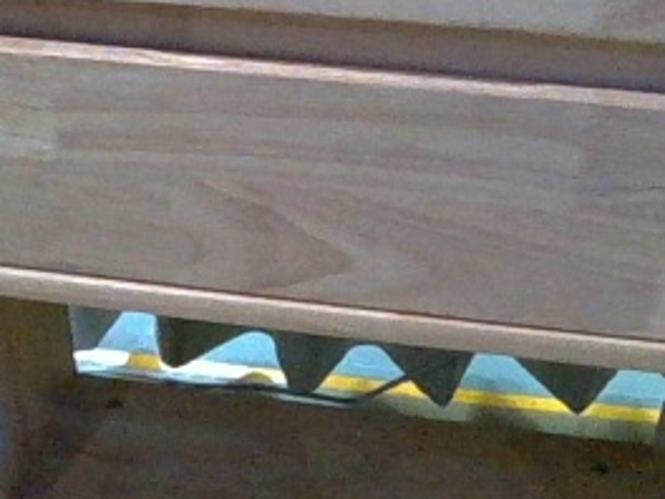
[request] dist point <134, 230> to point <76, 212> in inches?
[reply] 1.2
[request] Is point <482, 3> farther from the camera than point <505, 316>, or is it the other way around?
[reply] point <505, 316>
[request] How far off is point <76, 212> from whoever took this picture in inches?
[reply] 20.2
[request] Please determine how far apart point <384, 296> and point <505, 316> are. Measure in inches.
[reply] 2.4
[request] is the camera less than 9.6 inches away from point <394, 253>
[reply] no
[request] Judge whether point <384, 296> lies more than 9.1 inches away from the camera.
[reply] yes
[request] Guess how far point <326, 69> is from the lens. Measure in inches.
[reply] 17.9
